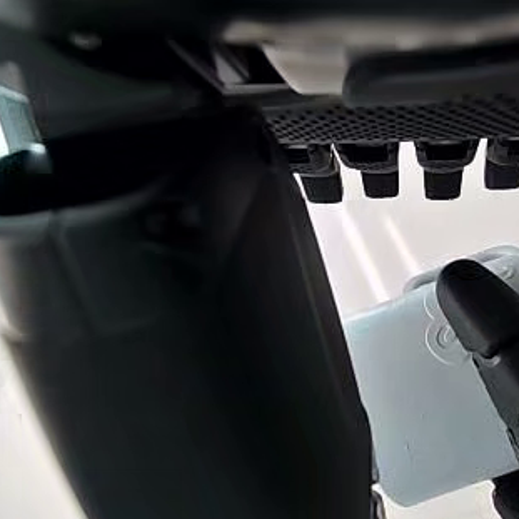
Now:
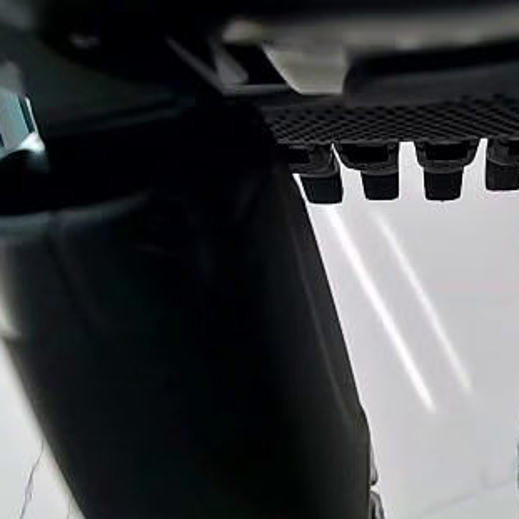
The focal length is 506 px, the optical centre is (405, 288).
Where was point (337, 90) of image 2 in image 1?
on the gripper
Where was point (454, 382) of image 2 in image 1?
hidden
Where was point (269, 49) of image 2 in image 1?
on the gripper
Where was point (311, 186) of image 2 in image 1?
on the gripper
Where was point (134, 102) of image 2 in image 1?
on the gripper
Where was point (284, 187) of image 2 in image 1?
on the gripper
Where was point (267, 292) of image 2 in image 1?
on the gripper
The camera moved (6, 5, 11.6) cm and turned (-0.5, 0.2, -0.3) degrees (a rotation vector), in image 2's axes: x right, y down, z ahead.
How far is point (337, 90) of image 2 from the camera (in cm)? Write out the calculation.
Same point in image 1: it moves with the camera, so can't triangulate
Depth ≈ 6.0 cm
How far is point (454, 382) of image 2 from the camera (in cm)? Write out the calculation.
Same point in image 1: hidden, so can't triangulate
Depth ≈ 56.5 cm
